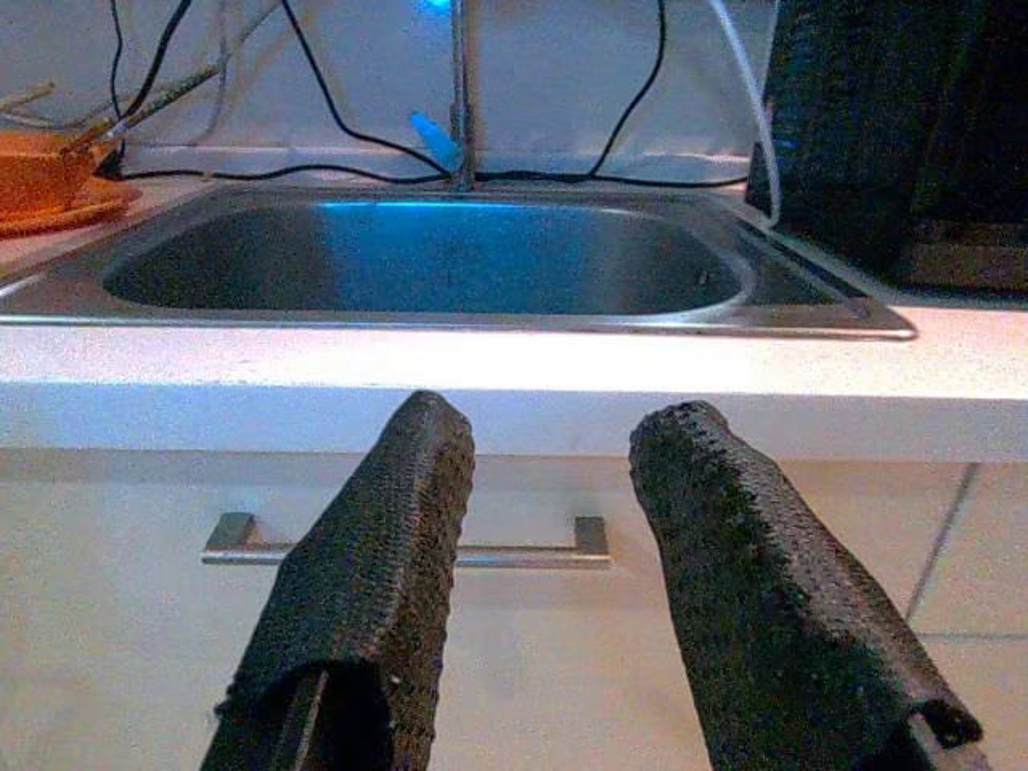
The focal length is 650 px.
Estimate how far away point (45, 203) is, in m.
0.549
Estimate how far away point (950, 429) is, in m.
0.285
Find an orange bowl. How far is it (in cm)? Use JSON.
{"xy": [40, 180], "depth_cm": 52.7}
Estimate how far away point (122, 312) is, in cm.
35.4
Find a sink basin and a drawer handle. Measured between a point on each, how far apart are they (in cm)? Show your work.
Sink basin: pixel (180, 273), depth ≈ 54.3 cm
Drawer handle: pixel (230, 546), depth ≈ 30.8 cm
Gap across the image ≈ 22.2 cm
Depth gap = 54.3 - 30.8 = 23.5 cm
Straight-line distance = √(gap across the image² + depth gap²) = √(22.2² + 23.5²) = 32.3 cm
